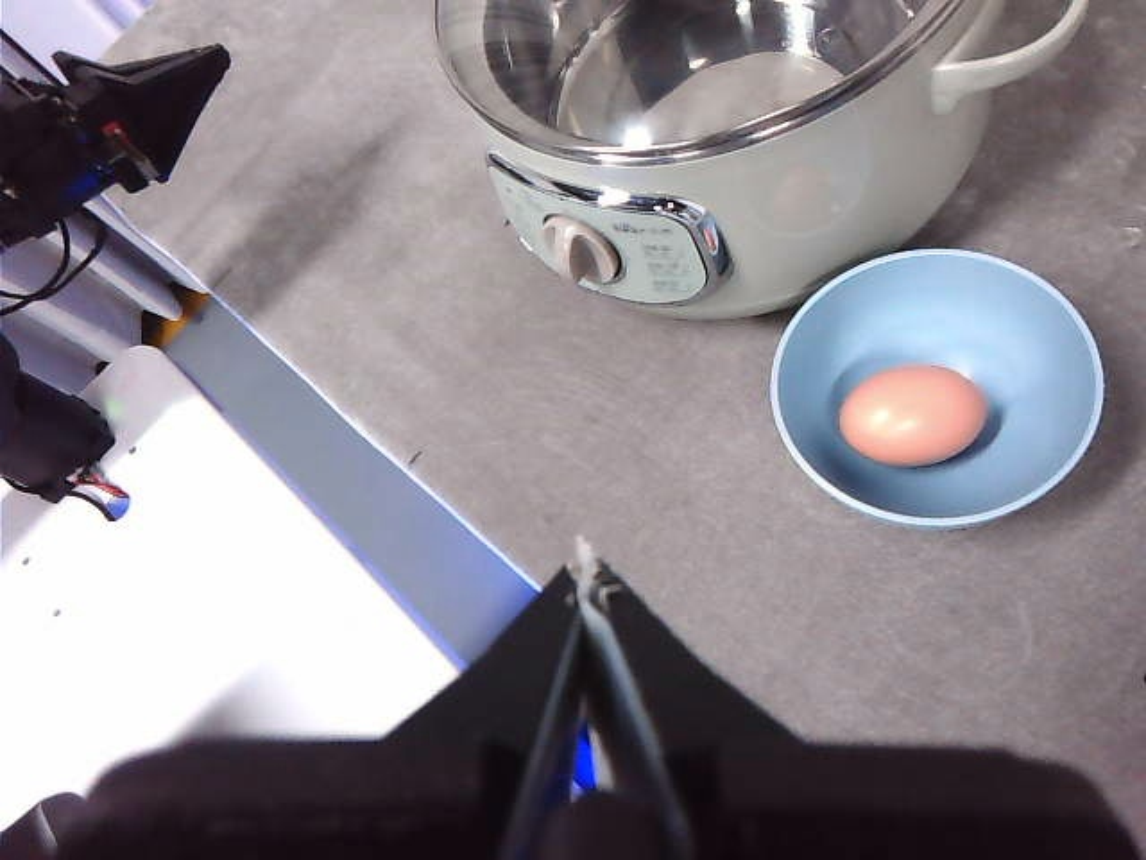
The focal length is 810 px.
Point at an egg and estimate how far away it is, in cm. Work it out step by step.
Pixel: (914, 412)
Edge pixels: (913, 364), (913, 466)
Size in pixels = 466 − 364 = 102 px
Actual size ≈ 4.4 cm
Depth = focal length × actual size / size in pixels = 810 × 4.4 / 102 = 34.9 cm
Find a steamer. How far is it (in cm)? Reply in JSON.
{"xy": [718, 178], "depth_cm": 31.0}
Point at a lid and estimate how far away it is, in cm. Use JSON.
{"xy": [718, 54], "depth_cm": 47.5}
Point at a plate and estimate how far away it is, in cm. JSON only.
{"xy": [1039, 466], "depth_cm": 30.6}
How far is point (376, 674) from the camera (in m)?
0.41
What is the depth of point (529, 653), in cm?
9.8
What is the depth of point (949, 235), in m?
0.41
